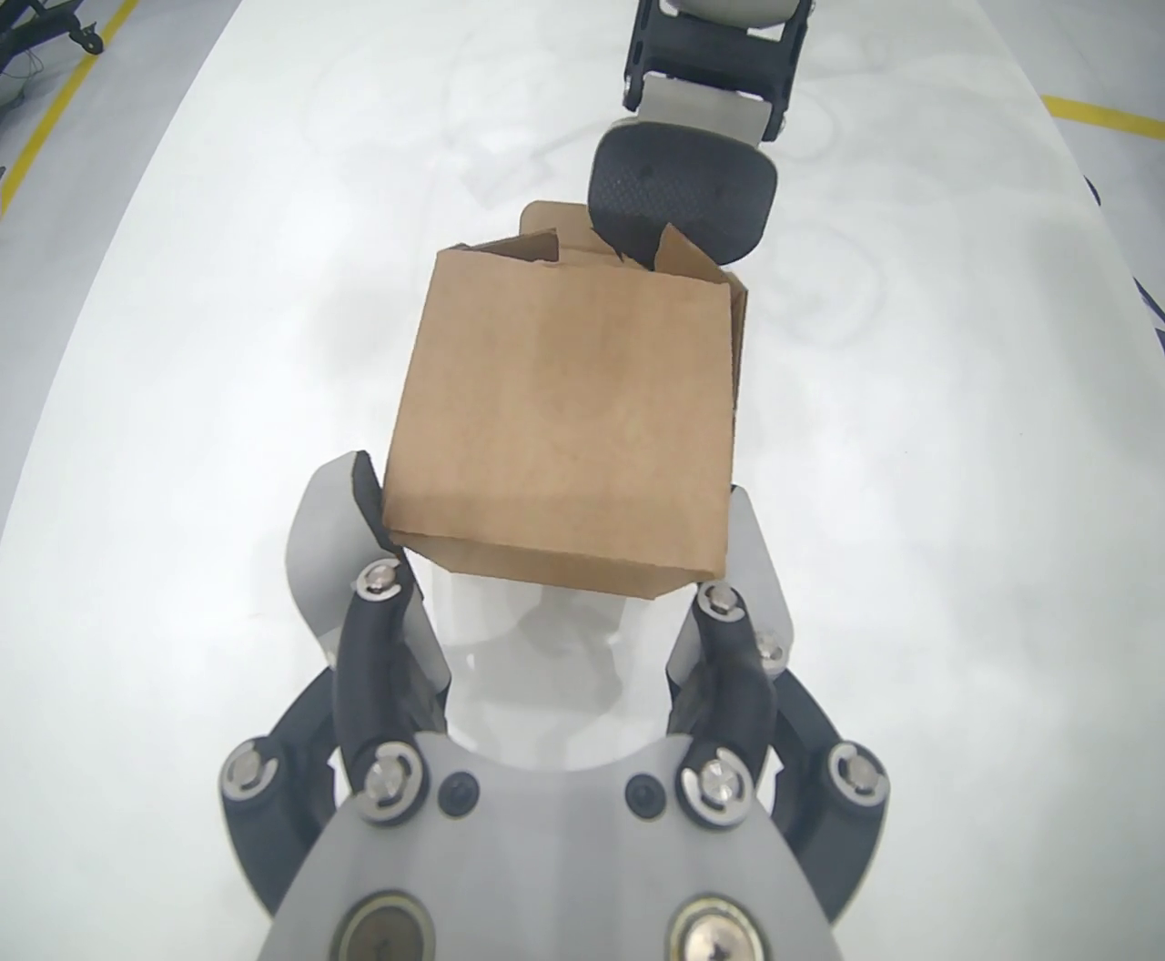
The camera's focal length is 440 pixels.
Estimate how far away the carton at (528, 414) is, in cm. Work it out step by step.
Physical span ≈ 7.9 cm
Opposite edges: (401, 396), (733, 443)
Apparent span = √((733 - 401)² + (443 - 396)²) = 335 px
Depth = focal length × physical span / apparent span = 440 × 7.9 / 335 = 10.4 cm
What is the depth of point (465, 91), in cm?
25.0
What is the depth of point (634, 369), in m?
0.10
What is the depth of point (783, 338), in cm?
20.2
